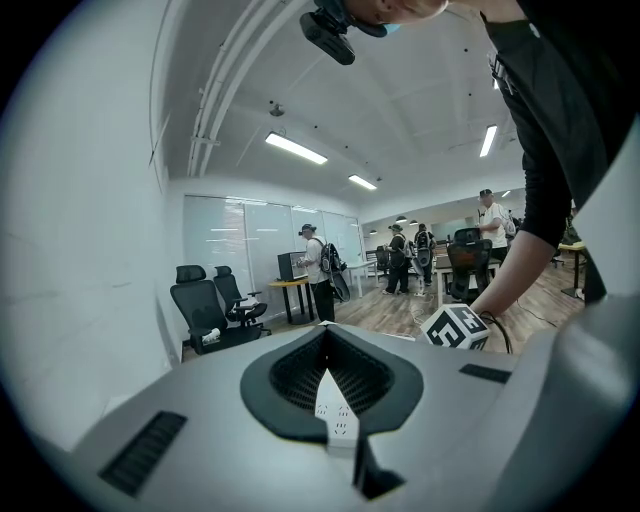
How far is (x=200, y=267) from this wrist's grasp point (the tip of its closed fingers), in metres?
1.831

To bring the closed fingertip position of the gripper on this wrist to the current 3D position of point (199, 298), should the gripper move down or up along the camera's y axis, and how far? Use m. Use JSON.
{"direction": "down", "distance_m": 0.405}

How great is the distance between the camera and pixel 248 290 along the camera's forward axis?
250.0 cm

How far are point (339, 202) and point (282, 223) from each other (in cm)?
245.8

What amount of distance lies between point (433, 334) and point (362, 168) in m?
4.664

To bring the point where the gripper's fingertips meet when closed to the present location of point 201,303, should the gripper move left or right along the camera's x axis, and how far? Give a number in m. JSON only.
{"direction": "left", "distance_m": 1.209}

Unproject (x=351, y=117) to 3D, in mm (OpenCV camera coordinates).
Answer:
(586, -2715, 2390)

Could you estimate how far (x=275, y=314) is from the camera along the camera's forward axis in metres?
2.805

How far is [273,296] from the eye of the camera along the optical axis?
284.0 centimetres

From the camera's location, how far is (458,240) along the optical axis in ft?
4.482

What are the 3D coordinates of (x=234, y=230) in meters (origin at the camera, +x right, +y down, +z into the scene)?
(-1.556, -0.396, 2.442)

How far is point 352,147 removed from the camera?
330.5 centimetres

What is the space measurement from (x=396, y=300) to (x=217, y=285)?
3.204 m

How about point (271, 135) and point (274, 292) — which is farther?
point (274, 292)

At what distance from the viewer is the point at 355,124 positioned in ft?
8.436

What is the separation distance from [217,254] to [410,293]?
3925 millimetres

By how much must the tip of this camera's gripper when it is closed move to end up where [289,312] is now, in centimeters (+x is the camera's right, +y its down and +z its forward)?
(-59.5, 102.2, 245.8)

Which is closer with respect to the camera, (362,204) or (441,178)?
(441,178)

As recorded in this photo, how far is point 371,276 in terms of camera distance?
18.791 ft

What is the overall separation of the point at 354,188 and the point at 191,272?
207.46 inches

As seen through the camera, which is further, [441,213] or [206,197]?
[441,213]

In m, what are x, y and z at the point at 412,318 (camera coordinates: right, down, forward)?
(1.360, 0.994, 1.971)

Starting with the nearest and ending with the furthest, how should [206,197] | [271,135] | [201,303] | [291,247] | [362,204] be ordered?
[201,303] → [271,135] → [206,197] → [291,247] → [362,204]

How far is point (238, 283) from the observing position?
2.385m

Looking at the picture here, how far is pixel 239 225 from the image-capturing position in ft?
8.246

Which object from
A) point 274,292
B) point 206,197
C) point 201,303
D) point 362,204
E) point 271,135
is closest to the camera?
point 201,303

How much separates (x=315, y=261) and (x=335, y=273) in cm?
35.6
